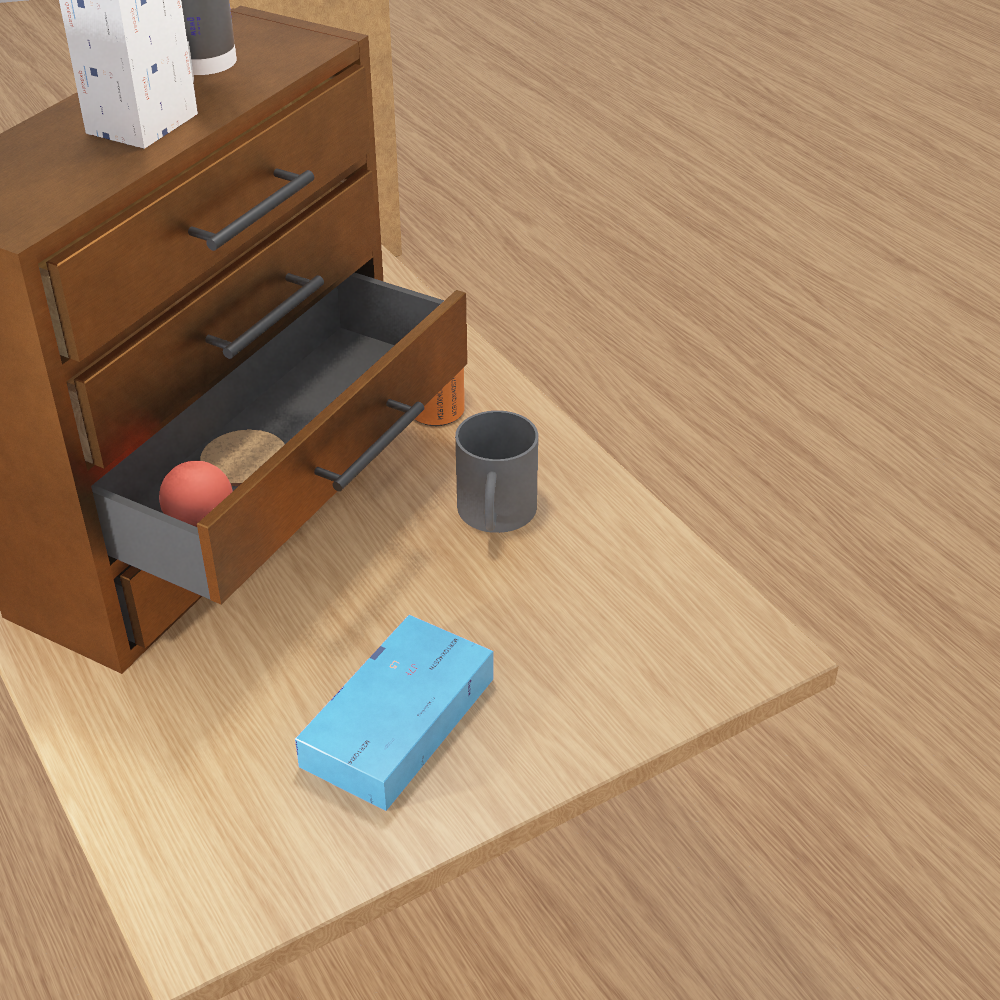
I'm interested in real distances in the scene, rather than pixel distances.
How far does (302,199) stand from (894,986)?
49.32 inches

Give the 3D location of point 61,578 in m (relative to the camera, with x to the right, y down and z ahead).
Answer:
(-0.406, 0.073, 1.331)

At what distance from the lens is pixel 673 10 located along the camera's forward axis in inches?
172.41

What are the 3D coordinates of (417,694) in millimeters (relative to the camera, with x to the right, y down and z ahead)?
(-75, 176, 1304)

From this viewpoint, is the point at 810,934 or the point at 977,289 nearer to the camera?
the point at 810,934

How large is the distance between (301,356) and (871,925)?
3.565ft

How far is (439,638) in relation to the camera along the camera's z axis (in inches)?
53.48

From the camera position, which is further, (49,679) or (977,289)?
(977,289)

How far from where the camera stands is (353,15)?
286.8 centimetres

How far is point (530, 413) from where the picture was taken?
1.70 metres

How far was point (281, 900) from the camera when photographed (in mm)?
1185

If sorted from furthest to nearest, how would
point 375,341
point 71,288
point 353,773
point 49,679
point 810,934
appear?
point 810,934 > point 375,341 > point 49,679 > point 353,773 > point 71,288

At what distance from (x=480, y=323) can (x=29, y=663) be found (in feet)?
5.90

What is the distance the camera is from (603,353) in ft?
9.74

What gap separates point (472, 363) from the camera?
5.827ft

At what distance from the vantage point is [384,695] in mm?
1303

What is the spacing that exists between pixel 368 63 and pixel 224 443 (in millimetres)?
401
